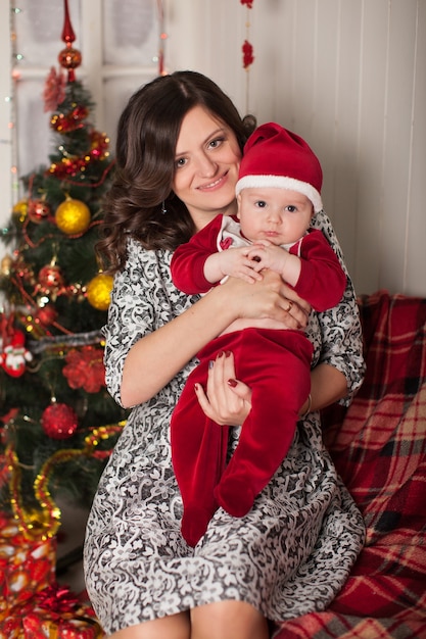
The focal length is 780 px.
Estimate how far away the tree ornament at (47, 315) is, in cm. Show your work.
Endpoints: (47, 304), (47, 326)
Actual size ~ 7.8 cm
Size in the image = 326 - 304 = 22 px
Distance from the camera = focal length * actual size / size in the image = 780 * 7.8 / 22 = 276.5 cm
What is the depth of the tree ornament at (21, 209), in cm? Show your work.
Endpoints: (25, 198), (20, 221)
Actual size ~ 8.4 cm
Size in the image = sqrt((25 - 20)**2 + (221 - 198)**2) = 24 px
Distance from the camera = focal length * actual size / size in the image = 780 * 8.4 / 24 = 273.0 cm
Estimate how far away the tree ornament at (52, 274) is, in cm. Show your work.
Endpoints: (43, 266), (57, 289)
Actual size ~ 9.2 cm
Size in the image = sqrt((57 - 43)**2 + (289 - 266)**2) = 27 px
Distance from the camera = focal length * actual size / size in the image = 780 * 9.2 / 27 = 265.8 cm
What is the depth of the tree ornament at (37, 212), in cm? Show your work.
Endpoints: (37, 199), (37, 223)
Actual size ~ 8.4 cm
Size in the image = 223 - 199 = 24 px
Distance from the camera = focal length * actual size / size in the image = 780 * 8.4 / 24 = 273.0 cm
